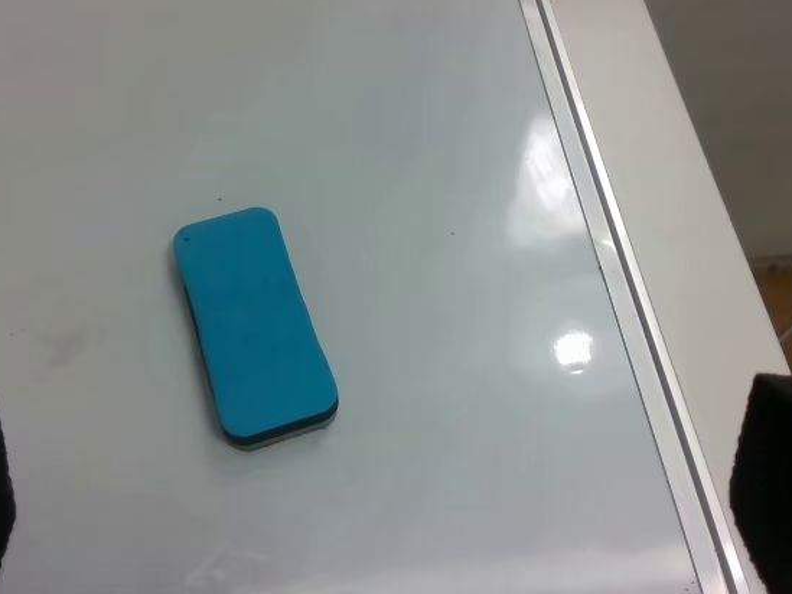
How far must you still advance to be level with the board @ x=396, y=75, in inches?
16.3 in
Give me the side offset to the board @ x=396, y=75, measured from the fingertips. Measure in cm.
right: 2.5 cm
